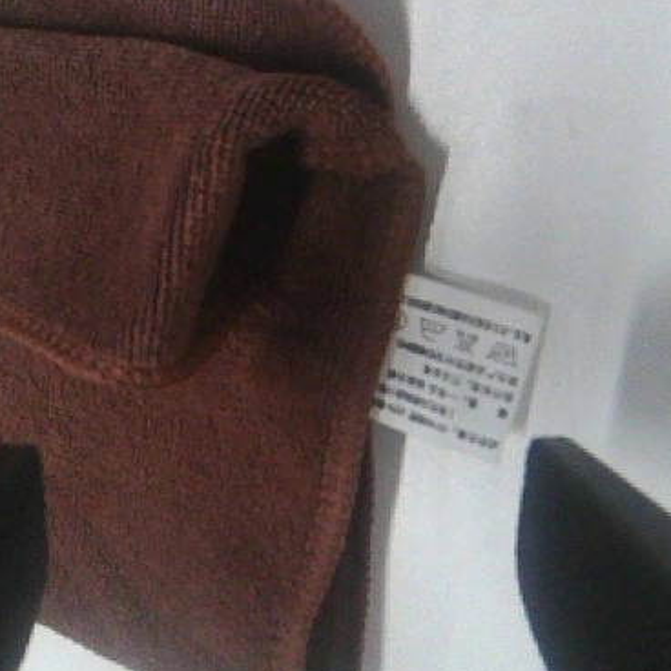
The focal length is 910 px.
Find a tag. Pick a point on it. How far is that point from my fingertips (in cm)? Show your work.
Where the fingertips would meet: at (279, 508), depth ~ 12.0 cm
Tag: at (462, 356), depth ~ 14.8 cm
Ahead = object depth - fingertip depth = 14.8 - 12.0 = 2.8 cm
Right of the fingertips ~ 3.0 cm
Down from the fingertips ~ -1.7 cm
Total distance = sqrt(ahead**2 + right**2 + down**2) = sqrt(2.8**2 + 3.0**2 + (-1.7)**2) = 4.4 cm
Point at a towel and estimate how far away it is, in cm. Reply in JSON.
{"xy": [104, 128], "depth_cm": 15.0}
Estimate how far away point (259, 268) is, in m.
0.150
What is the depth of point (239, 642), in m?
0.161
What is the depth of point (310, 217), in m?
0.144
